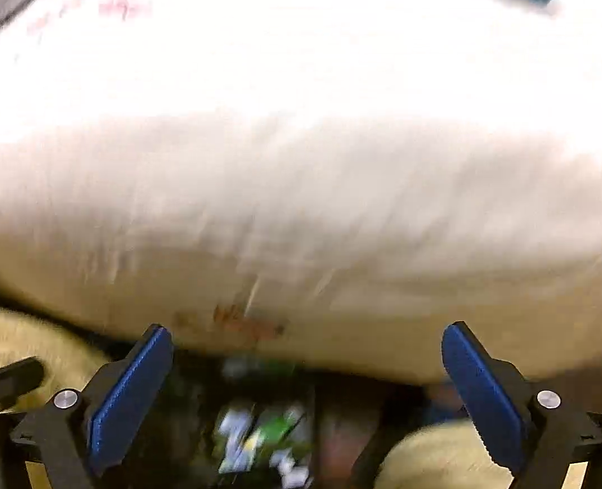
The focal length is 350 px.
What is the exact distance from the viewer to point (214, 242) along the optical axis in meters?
0.155

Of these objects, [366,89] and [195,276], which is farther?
[195,276]

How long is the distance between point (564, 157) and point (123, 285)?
0.855 feet

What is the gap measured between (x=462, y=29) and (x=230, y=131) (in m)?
0.130

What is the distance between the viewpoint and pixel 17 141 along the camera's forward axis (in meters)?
0.163

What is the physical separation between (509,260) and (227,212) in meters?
0.121

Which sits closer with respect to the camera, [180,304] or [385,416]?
[180,304]

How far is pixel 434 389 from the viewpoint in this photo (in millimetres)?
427

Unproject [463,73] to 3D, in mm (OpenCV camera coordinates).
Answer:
(69, -72, 122)

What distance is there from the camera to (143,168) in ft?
0.476

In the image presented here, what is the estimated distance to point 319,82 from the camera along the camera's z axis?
0.131 m

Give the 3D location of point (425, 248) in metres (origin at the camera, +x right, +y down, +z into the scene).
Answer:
(0.050, 0.002, 0.133)

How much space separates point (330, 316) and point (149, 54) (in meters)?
0.182

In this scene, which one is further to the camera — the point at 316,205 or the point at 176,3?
the point at 176,3

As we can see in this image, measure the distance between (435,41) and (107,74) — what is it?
180 millimetres

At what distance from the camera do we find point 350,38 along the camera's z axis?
14.1 centimetres

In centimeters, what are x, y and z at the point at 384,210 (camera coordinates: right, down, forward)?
(3.2, -1.3, 12.9)

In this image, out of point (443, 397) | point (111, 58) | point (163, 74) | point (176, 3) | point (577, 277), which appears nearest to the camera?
point (577, 277)

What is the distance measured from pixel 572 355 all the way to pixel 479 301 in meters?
0.092

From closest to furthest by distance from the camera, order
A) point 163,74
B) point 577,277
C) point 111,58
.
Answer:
point 577,277
point 163,74
point 111,58

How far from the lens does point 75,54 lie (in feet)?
0.629

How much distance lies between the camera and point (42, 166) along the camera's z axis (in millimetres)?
159

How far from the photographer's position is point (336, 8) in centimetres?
16.1
